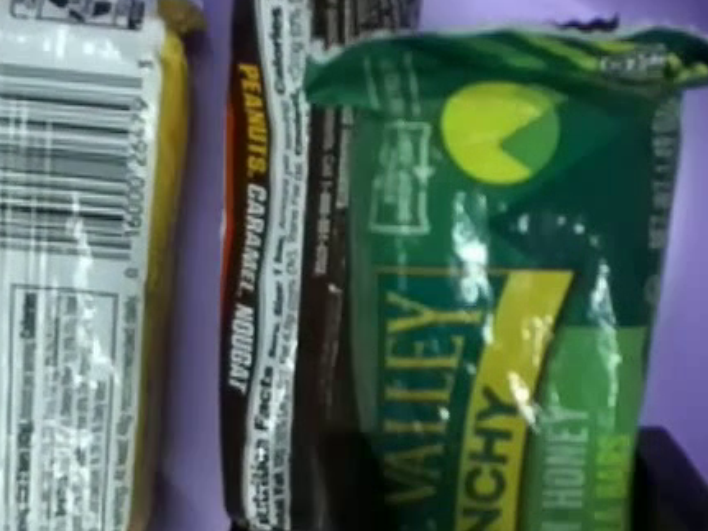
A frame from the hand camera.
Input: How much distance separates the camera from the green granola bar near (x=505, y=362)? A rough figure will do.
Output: 0.15 meters
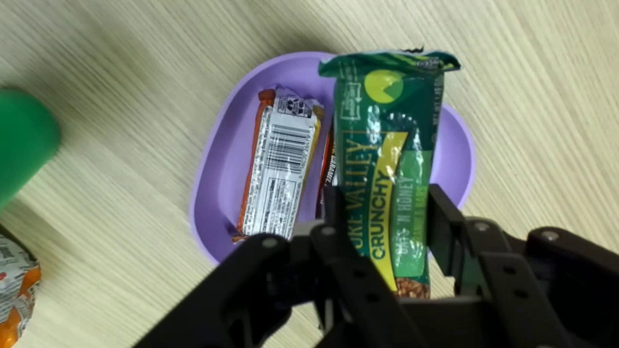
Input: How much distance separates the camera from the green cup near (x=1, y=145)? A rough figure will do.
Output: 0.22 meters
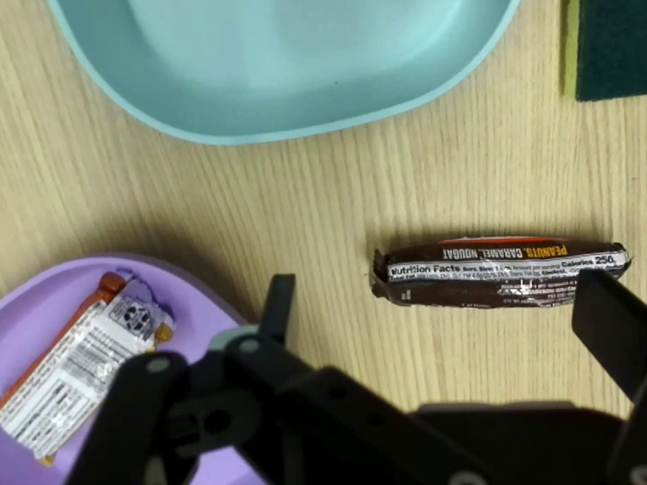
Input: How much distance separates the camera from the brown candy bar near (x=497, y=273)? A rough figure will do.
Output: 0.24 meters
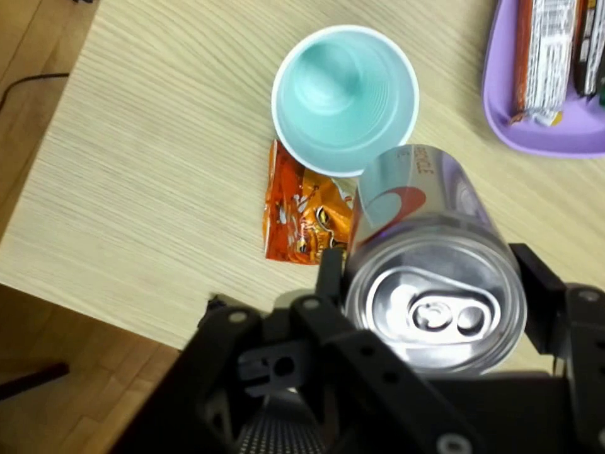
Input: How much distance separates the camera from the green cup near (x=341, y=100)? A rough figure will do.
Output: 0.40 meters
